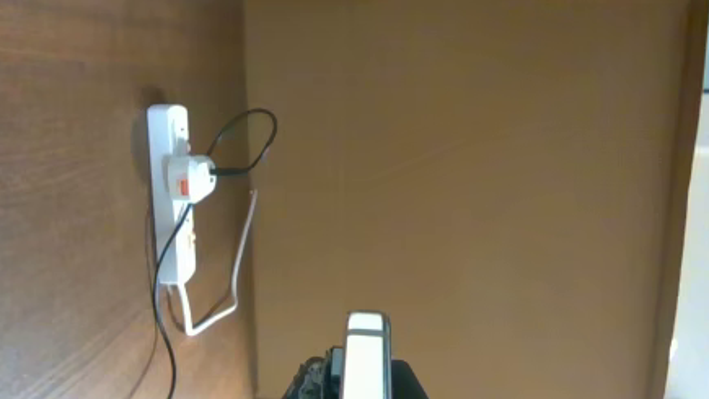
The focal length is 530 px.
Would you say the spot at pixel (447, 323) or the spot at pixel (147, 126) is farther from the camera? the spot at pixel (447, 323)
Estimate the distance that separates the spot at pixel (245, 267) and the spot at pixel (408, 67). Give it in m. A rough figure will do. 0.47 meters
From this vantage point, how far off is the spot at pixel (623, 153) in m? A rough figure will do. 0.91 meters
